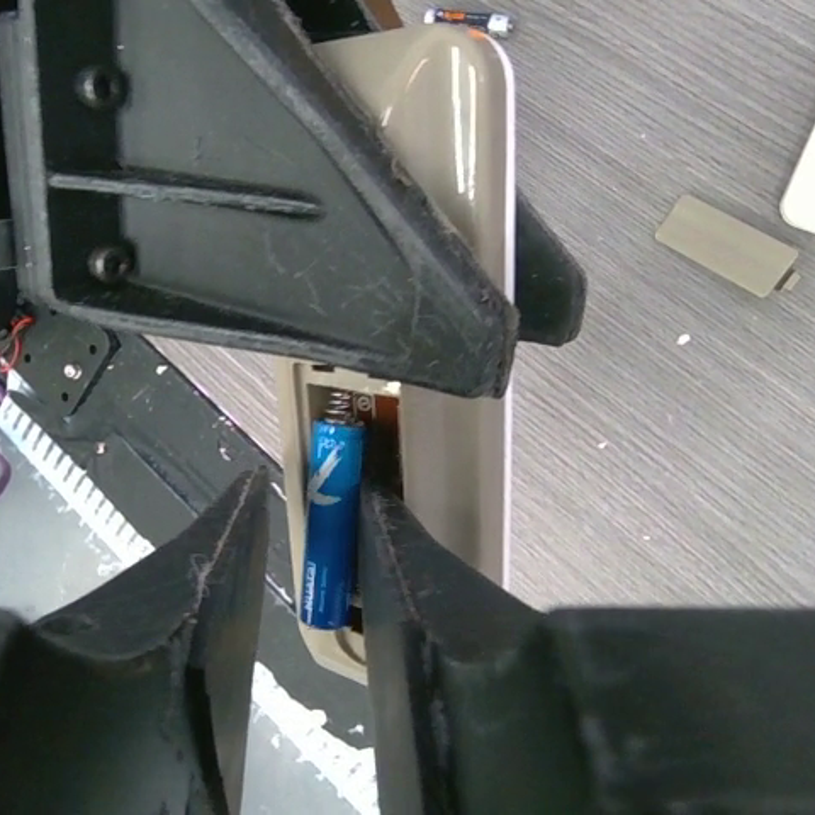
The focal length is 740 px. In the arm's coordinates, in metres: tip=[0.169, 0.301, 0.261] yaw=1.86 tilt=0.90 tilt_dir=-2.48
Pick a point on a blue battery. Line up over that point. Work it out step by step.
Blue battery: at (338, 440)
Where the gripper would land: (310, 493)
Error right in the picture ≈ 0.008 m
Error up in the picture ≈ 0.011 m
Picture right, in the arm's axes = (cos(yaw), sin(yaw)) = (cos(1.86), sin(1.86)) = (-0.285, 0.958)
Picture up, in the arm's axes = (-sin(yaw), cos(yaw)) = (-0.958, -0.285)
Move = error right × picture right + error up × picture up = 0.008 × (-0.285, 0.958) + 0.011 × (-0.958, -0.285) = (-0.013, 0.005) m
Goal = tip + move = (0.169, 0.301) + (-0.013, 0.005) = (0.156, 0.306) m
Distance to move = √((-0.013)² + 0.005²) = 0.014 m
Lined up already (within 0.02 m)? 0.014 < 0.02, so yes
